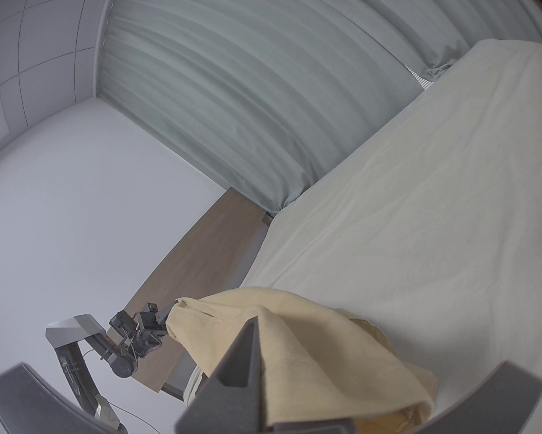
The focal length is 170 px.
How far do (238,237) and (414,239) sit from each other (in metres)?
1.14

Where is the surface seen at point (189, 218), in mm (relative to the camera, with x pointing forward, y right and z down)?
(1249, -612, 7)

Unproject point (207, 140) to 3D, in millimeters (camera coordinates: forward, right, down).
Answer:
(1316, -511, -621)

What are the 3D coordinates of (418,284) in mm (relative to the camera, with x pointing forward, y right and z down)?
(238, 256, 112)

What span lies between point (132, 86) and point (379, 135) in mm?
1995

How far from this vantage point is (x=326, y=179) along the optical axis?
1.08m

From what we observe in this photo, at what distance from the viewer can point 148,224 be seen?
1046 millimetres

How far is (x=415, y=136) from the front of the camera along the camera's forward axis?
1.664 ft

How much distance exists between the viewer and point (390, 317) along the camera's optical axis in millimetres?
242

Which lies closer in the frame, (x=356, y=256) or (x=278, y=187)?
(x=356, y=256)

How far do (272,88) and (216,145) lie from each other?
0.63 meters

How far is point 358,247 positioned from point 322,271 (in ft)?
0.42

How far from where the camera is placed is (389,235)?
1.220 ft

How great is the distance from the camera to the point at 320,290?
1.486ft

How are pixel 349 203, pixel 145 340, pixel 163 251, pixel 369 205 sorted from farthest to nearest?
pixel 163 251 > pixel 349 203 > pixel 369 205 > pixel 145 340

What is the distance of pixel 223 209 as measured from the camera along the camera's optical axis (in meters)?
1.36

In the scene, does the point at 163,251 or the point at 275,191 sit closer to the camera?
the point at 163,251

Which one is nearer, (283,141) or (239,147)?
(283,141)

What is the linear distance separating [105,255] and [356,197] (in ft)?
4.50

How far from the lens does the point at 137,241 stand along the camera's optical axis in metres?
0.95

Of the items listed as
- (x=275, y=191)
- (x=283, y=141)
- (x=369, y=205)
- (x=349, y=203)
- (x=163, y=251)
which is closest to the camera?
(x=369, y=205)

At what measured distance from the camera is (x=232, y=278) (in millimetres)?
1110

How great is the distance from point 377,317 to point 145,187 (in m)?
1.54
